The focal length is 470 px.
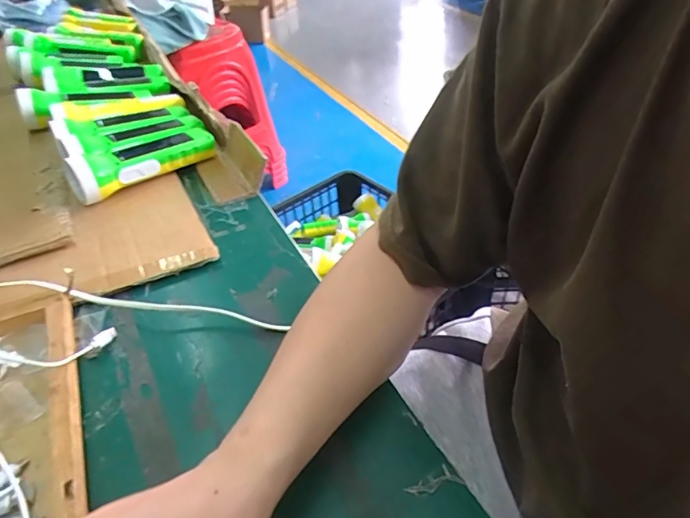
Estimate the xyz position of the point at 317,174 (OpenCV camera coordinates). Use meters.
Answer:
(-0.117, -0.358, 2.025)

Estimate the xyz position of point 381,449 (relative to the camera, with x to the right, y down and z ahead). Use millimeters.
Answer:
(25, 130, 325)

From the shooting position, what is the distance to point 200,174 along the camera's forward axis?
0.59m

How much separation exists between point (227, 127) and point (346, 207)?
0.72 metres

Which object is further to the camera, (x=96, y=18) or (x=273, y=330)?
(x=96, y=18)

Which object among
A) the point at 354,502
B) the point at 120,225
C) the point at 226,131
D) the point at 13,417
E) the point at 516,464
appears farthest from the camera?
the point at 226,131

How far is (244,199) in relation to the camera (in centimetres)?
54.3

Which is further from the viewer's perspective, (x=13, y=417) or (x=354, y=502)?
(x=13, y=417)

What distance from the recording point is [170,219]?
50.1 centimetres

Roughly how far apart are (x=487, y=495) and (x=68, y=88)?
716 mm

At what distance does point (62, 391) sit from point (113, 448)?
0.05 meters

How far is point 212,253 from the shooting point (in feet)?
1.51

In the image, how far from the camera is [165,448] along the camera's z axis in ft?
1.07

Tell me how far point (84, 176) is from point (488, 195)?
16.73 inches

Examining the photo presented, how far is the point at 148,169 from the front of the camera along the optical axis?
0.55 meters

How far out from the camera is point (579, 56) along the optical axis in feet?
0.73

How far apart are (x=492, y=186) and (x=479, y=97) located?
53 mm

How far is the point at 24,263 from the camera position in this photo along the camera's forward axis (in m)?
0.45

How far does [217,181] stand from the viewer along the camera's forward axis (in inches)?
22.50

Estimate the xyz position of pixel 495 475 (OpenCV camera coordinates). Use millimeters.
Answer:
(120, 173, 380)

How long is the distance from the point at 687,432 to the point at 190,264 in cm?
39.0

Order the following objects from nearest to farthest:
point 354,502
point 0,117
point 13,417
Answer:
point 354,502
point 13,417
point 0,117

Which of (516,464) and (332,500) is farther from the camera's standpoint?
(516,464)
